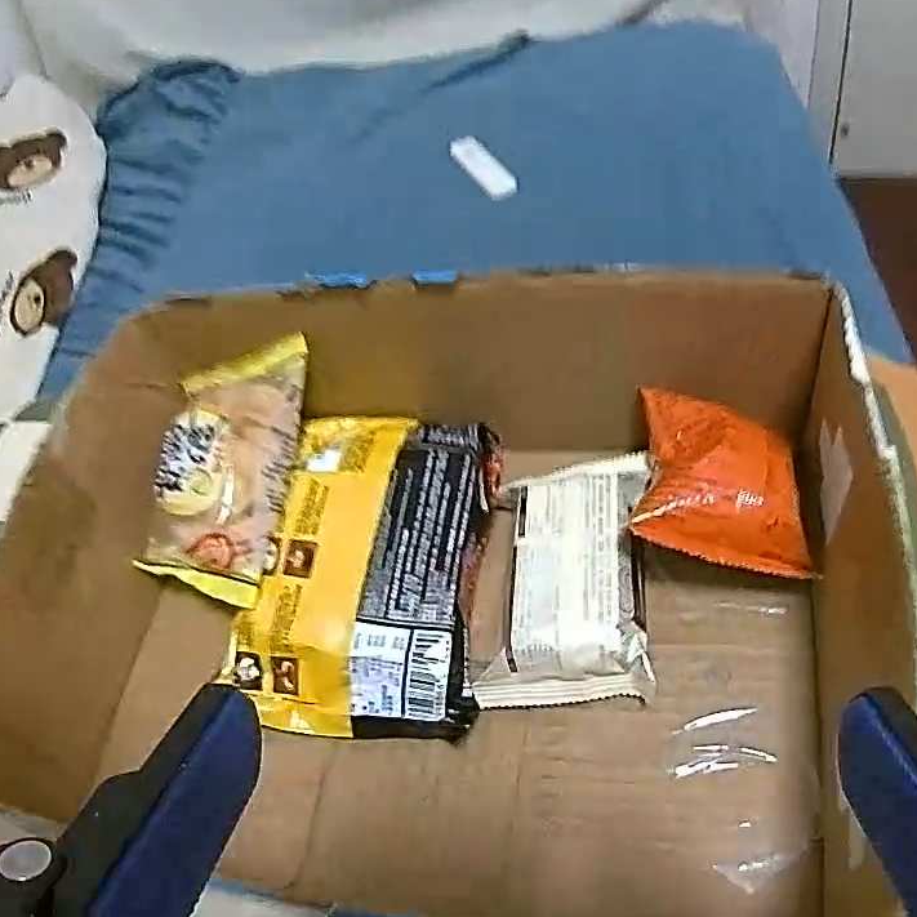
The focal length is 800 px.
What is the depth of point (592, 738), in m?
0.305
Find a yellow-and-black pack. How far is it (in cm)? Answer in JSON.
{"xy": [373, 581], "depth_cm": 32.8}
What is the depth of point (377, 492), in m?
0.348
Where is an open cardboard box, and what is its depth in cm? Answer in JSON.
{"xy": [863, 503], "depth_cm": 26.5}
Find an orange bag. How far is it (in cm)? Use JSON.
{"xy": [721, 497], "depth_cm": 31.0}
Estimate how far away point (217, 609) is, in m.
0.365
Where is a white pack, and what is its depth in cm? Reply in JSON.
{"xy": [573, 587], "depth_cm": 31.7}
